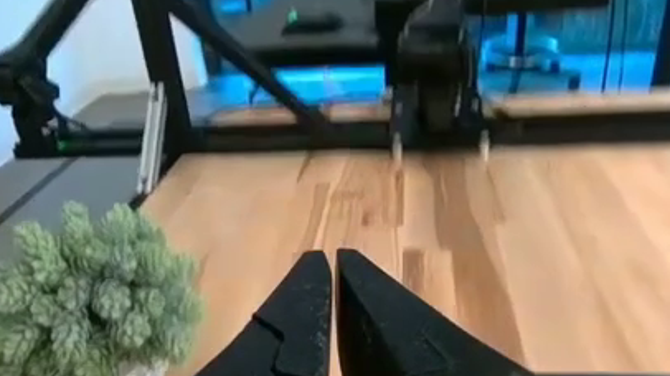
[INFO] more remote of pixel 583,47 and pixel 664,5: pixel 583,47
[INFO] pixel 193,185 depth (m): 0.677
[INFO] dist pixel 423,60 to pixel 664,5 (m): 2.478
[INFO] pixel 218,342/pixel 111,154 closer to camera: pixel 218,342
[INFO] pixel 104,28 depth from viewpoint (m): 3.244
[INFO] measured depth of pixel 423,60 (m): 0.658
[INFO] point-to-point distance pixel 193,185–pixel 111,154 (m): 0.196
[INFO] true distance pixel 218,342 to pixel 583,47 (m): 3.308
